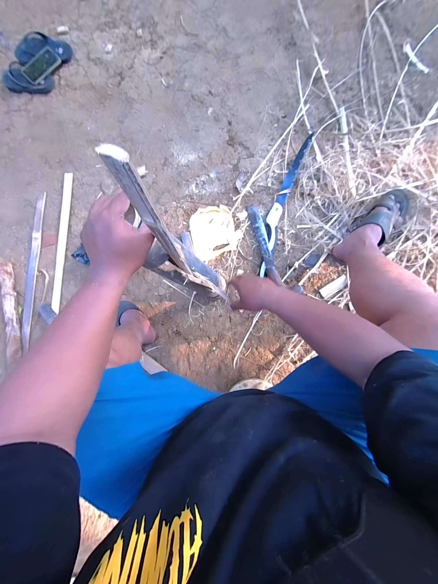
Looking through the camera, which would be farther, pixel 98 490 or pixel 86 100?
pixel 86 100

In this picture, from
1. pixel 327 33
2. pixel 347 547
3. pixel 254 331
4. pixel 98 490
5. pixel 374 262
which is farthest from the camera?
pixel 327 33

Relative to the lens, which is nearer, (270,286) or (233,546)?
(233,546)

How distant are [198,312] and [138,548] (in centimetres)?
63.9

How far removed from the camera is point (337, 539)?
134mm

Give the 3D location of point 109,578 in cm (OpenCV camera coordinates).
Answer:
(-7.0, 18.3, 13.5)

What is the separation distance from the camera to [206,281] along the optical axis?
0.53 meters

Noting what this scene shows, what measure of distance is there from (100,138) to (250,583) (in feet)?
3.93

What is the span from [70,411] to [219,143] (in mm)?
947

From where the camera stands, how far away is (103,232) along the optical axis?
0.29 m

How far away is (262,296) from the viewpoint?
0.45 m

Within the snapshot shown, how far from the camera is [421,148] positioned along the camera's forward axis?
718 millimetres

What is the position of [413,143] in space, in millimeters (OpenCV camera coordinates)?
(663, -507, 718)

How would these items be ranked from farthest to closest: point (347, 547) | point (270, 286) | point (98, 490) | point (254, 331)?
point (254, 331) > point (270, 286) > point (98, 490) > point (347, 547)

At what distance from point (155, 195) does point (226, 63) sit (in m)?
0.63

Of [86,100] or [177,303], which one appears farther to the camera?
[86,100]

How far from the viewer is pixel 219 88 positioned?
33.78 inches

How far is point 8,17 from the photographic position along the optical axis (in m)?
1.04

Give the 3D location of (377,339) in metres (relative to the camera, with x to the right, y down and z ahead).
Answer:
(0.214, 0.064, 0.284)

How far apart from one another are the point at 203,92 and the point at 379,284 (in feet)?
3.21

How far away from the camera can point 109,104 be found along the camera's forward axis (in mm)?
904

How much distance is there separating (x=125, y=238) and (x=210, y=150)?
2.406ft

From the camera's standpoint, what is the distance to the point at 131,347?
0.51 metres
